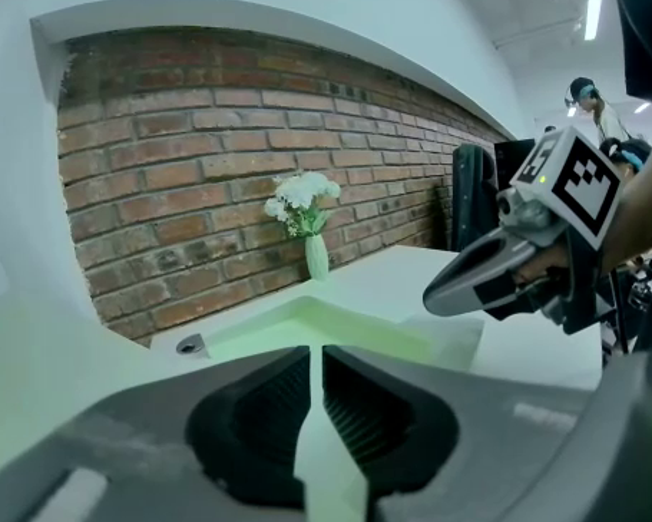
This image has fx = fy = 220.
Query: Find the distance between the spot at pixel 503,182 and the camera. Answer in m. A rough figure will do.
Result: 1.42 m.
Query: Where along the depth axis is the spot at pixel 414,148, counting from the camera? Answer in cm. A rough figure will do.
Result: 83 cm.
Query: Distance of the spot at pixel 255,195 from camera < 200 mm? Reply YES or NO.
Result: NO.
